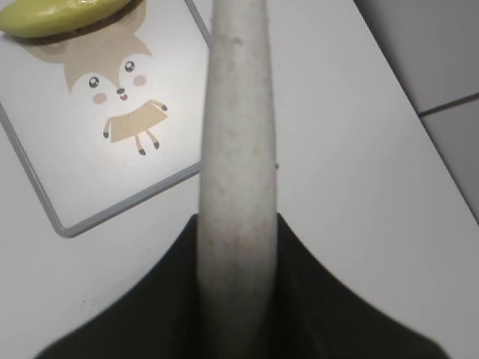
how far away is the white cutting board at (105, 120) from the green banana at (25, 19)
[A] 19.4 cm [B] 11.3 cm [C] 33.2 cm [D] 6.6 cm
[B] 11.3 cm
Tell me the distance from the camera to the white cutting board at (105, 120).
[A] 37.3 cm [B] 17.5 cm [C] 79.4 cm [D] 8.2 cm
[A] 37.3 cm
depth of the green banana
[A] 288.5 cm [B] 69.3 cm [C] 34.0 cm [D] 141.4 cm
[C] 34.0 cm
